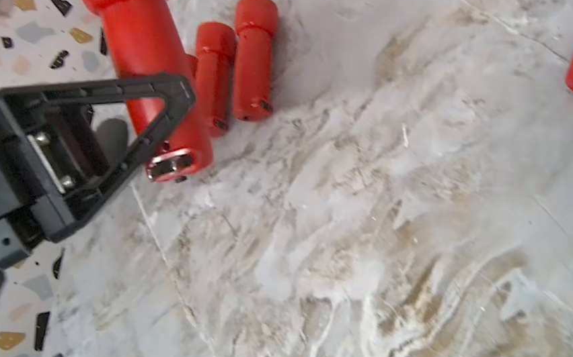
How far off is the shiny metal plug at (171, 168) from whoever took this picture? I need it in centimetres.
About 23.8 centimetres.

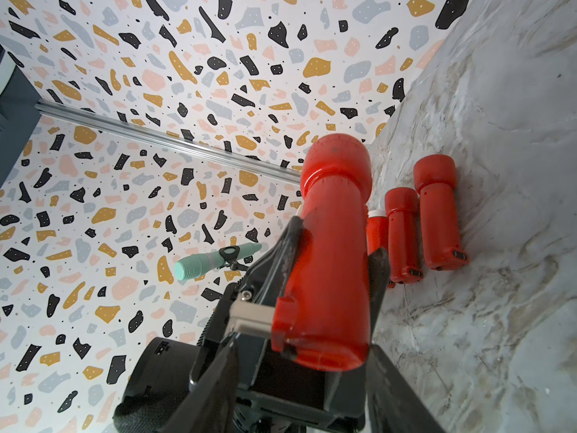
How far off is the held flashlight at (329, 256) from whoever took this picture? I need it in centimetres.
About 10.2 centimetres.

